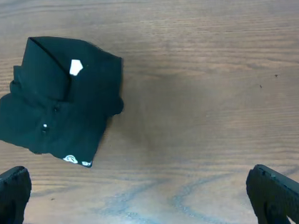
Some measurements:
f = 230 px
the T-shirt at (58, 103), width approximately 18.5 cm
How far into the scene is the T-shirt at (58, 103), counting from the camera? approximately 37.6 cm
